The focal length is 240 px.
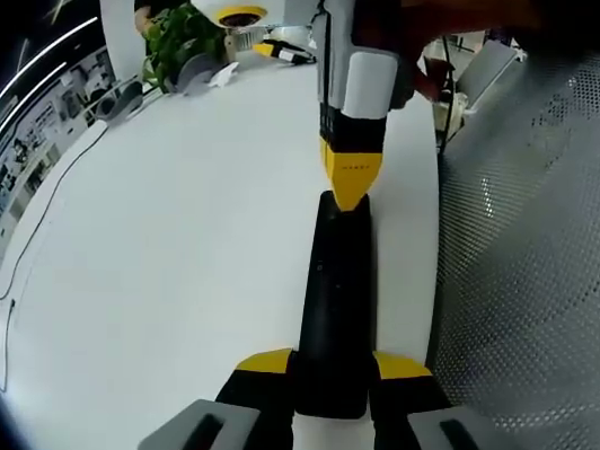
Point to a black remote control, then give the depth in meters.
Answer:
(334, 305), 0.118 meters

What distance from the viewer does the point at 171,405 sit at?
0.106 metres

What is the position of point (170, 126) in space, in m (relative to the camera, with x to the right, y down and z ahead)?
(-0.227, -0.167, 0.342)

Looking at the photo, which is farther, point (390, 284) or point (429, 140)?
point (429, 140)

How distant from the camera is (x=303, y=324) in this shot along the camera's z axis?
0.393 feet

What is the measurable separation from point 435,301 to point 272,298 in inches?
4.25

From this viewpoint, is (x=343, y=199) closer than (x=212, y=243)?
Yes

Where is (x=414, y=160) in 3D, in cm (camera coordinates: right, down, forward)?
(11.3, -6.6, 21.3)

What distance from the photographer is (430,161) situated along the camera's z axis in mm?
211

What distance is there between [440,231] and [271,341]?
148 millimetres

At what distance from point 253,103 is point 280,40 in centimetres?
33.4

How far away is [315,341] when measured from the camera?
0.108 metres

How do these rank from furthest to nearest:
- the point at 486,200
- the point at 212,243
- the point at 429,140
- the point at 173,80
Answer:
the point at 173,80, the point at 429,140, the point at 212,243, the point at 486,200

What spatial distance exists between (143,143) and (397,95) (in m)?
0.396

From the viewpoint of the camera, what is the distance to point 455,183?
17.4 cm

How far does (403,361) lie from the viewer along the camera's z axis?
8.4 cm

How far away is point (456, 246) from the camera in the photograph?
14.4cm

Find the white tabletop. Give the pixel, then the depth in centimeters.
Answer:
(165, 248), 18.3 centimeters

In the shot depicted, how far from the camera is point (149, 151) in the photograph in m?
0.302
